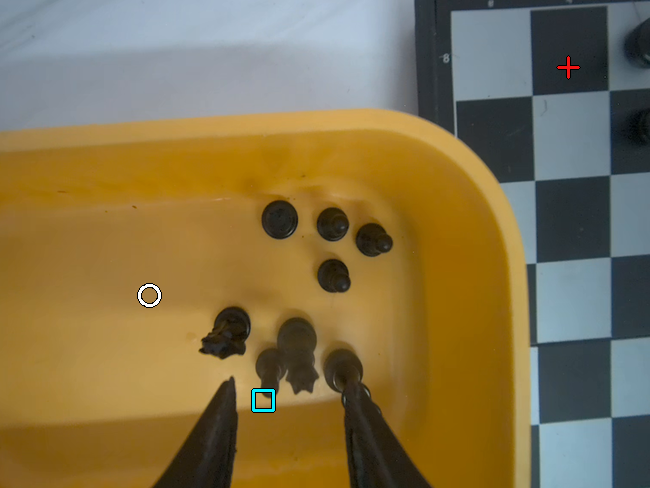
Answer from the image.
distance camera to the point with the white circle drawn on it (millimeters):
137
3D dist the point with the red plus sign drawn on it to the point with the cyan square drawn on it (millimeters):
206
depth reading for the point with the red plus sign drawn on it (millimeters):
141
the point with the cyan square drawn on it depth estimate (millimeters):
150
